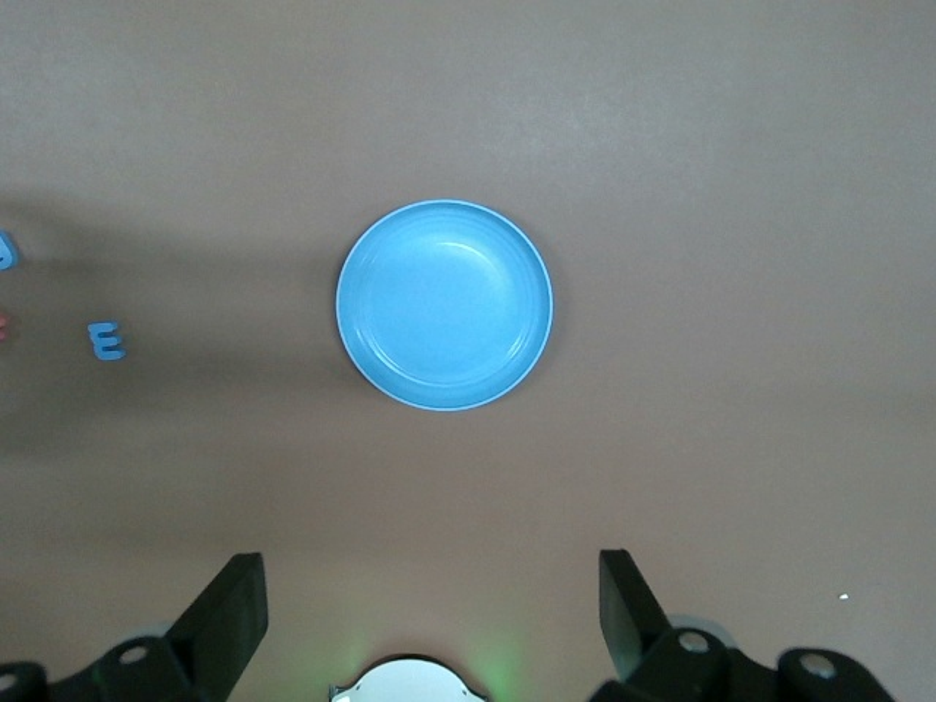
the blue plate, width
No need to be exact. roughly 20 centimetres
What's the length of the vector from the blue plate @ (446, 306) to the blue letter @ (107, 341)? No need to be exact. roughly 33 centimetres
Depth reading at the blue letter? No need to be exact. roughly 54 centimetres
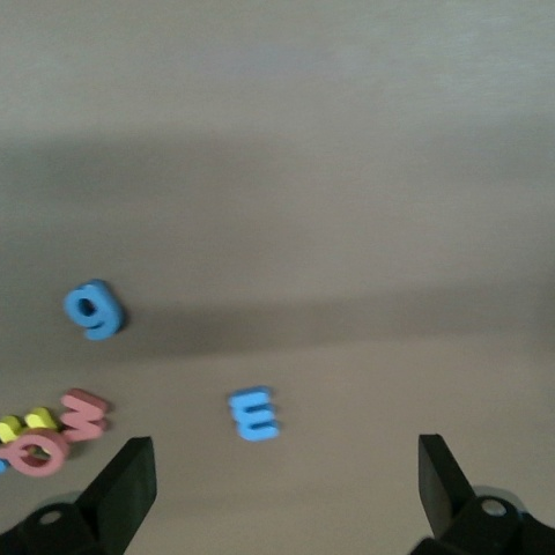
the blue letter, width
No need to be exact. roughly 3 centimetres
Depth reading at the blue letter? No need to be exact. roughly 29 centimetres
